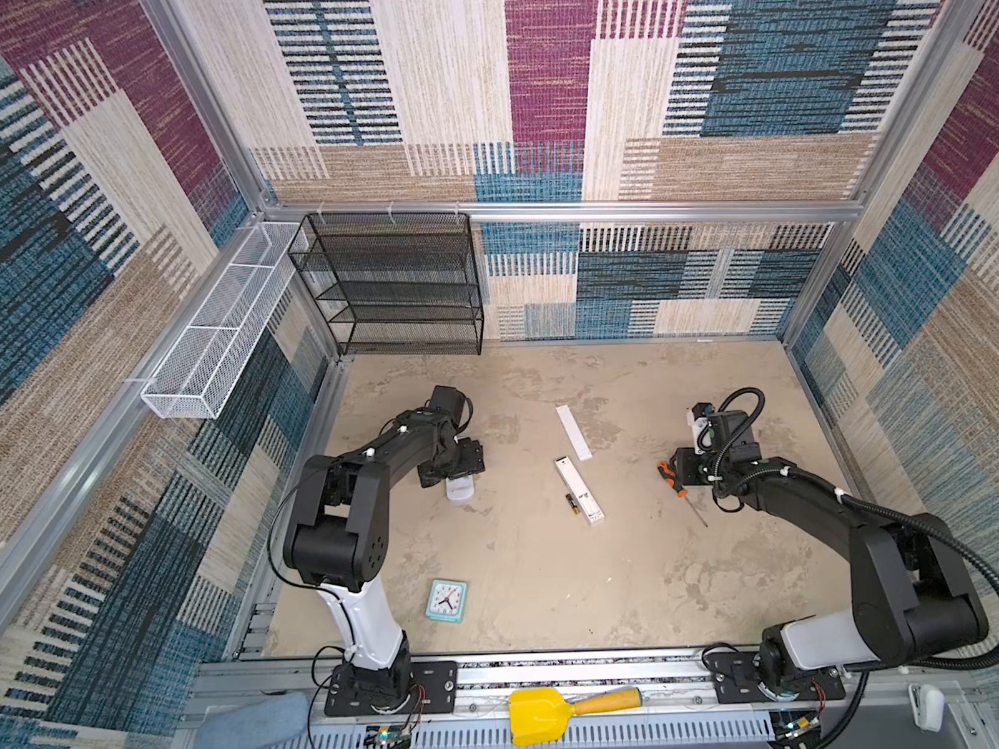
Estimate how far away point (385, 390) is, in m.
1.14
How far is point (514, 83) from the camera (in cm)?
80.3
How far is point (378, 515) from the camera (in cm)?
51.1
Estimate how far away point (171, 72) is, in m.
0.74
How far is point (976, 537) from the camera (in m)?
0.74
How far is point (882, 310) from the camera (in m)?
0.94
